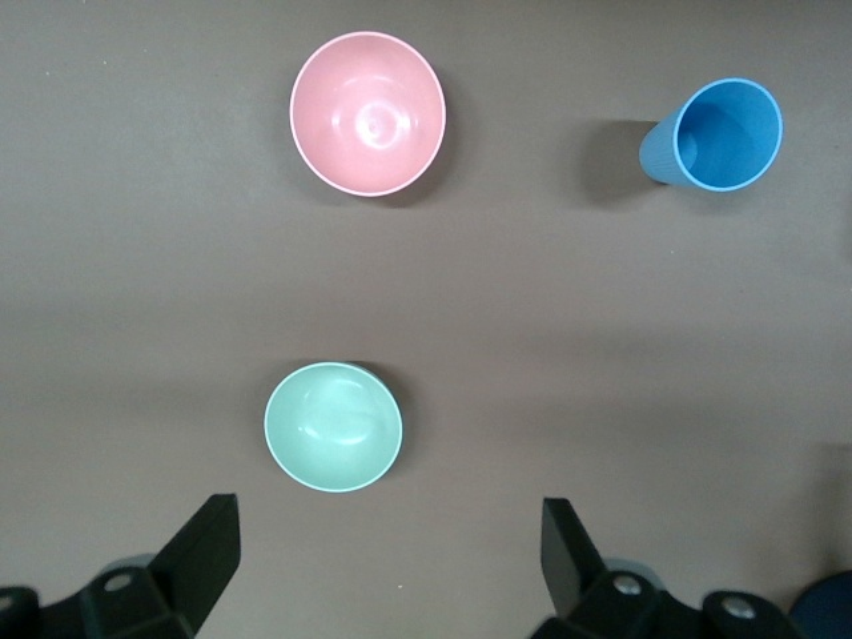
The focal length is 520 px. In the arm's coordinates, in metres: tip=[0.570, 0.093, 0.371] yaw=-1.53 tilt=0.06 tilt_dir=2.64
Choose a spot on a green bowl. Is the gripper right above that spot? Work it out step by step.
Green bowl: pixel (333, 422)
Where the gripper would land: (426, 319)
Offset right in the image ≈ -0.102 m
Offset up in the image ≈ -0.112 m
Image right, in the arm's axes = (cos(yaw), sin(yaw)) = (cos(-1.53), sin(-1.53)) = (0.041, -0.999)
Image up, in the arm's axes = (-sin(yaw), cos(yaw)) = (0.999, 0.041)
Move = offset right × image right + offset up × image up = -0.102 × (0.041, -0.999) + (-0.112) × (0.999, 0.041) = (-0.116, 0.097) m
Goal = tip + move = (0.570, 0.093) + (-0.116, 0.097) = (0.454, 0.190) m
Distance to move = √((-0.116)² + 0.097²) = 0.151 m
Lined up (within 0.02 m)? 0.151 ≥ 0.02, so no
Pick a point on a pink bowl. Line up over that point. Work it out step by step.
Pink bowl: pixel (368, 112)
Where the gripper would land: (426, 319)
Offset right in the image ≈ -0.052 m
Offset up in the image ≈ 0.200 m
Image right, in the arm's axes = (cos(yaw), sin(yaw)) = (cos(-1.53), sin(-1.53)) = (0.041, -0.999)
Image up, in the arm's axes = (-sin(yaw), cos(yaw)) = (0.999, 0.041)
Move = offset right × image right + offset up × image up = -0.052 × (0.041, -0.999) + 0.200 × (0.999, 0.041) = (0.198, 0.060) m
Goal = tip + move = (0.570, 0.093) + (0.198, 0.060) = (0.768, 0.153) m
Distance to move = √(0.198² + 0.060²) = 0.207 m
Lined up already (within 0.02 m)? 0.207 ≥ 0.02, so no
